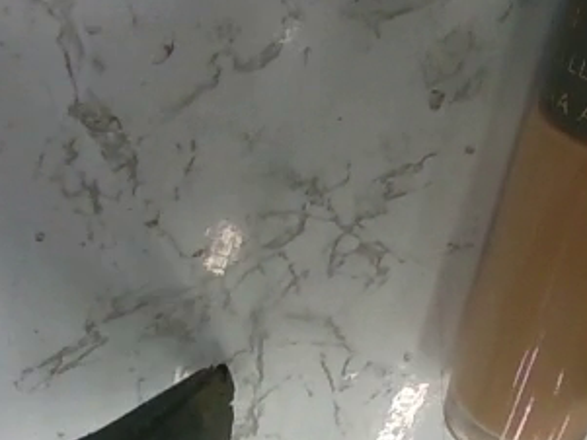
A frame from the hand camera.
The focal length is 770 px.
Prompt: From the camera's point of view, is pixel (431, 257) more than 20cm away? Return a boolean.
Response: False

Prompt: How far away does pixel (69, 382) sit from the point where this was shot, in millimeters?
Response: 150mm

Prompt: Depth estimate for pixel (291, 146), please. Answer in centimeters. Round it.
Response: 14cm

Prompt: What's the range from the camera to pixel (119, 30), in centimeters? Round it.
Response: 12cm

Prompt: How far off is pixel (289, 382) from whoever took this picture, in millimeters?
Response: 162mm

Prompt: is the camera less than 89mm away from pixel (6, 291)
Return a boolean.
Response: False

